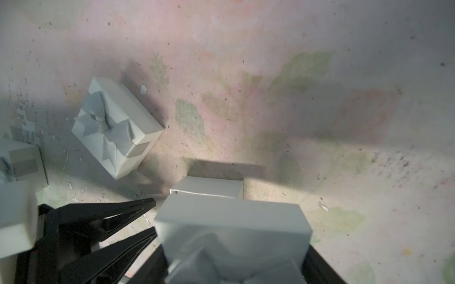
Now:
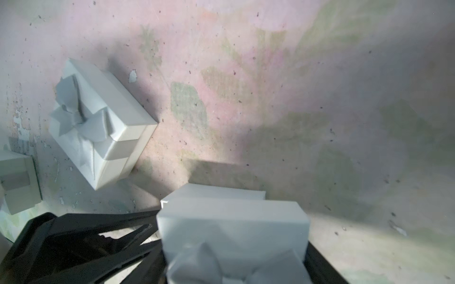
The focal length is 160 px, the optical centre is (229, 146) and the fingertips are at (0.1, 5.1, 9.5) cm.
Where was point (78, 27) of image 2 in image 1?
[91, 40]
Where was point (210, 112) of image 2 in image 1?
[206, 124]
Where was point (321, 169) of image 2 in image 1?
[281, 169]
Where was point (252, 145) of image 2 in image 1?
[236, 150]
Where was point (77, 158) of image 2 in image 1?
[99, 154]
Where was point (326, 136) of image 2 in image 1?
[285, 148]
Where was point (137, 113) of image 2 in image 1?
[150, 122]
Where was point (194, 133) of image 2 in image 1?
[193, 138]
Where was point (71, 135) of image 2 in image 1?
[96, 137]
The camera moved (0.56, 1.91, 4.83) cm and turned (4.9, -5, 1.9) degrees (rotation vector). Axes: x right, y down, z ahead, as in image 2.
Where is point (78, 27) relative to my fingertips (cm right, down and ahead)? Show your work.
In image 1: (91, 40)
Lens distortion: small
Corrected for the turn = (91, 40) rotated by (-4.9, 5, -1.9) degrees = (117, 69)
Shift in y = 69 - 27 = 42 px
Pixels from centre = 69 - 146 = -77 px
Depth = (focal length · move down - pixels from centre · move ahead) / shift = (160 · 1.91 - (-77) · 4.83) / 42 = (305.6 - (-371.91)) / 42 = 677.51 / 42 = 16.1 cm
Right of the camera ≈ -15.3 cm
Down from the camera ≈ -11.3 cm
Offset = (right, down, depth) - fingertips = (-15.3, -11.3, 16.1) - (0.1, 5.1, 9.5) = (-15.4, -16.4, 6.6) cm
If I closed now, would that point be between the fingertips? no
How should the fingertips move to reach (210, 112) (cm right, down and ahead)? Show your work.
In image 1: (206, 124)
Lens distortion: small
Corrected for the turn = (206, 124) rotated by (-4.9, 5, -1.9) degrees = (220, 138)
Shift in y = 138 - 112 = 26 px
Pixels from centre = 138 - 146 = -8 px
Depth = (focal length · move down - pixels from centre · move ahead) / shift = (160 · 1.91 - (-8) · 4.83) / 26 = (305.6 - (-38.64)) / 26 = 344.24 / 26 = 13.2 cm
Right of the camera = (x - centre x) · depth / focal length = (210 - 229) · 13.2 / 160 = -1.6 cm
Down from the camera = (y - centre y) · depth / focal length = (112 - 146) · 13.2 / 160 = -2.8 cm
Offset = (right, down, depth) - fingertips = (-1.6, -2.8, 13.2) - (0.1, 5.1, 9.5) = (-1.7, -7.9, 3.7) cm
If I closed now, would that point be between the fingertips? no
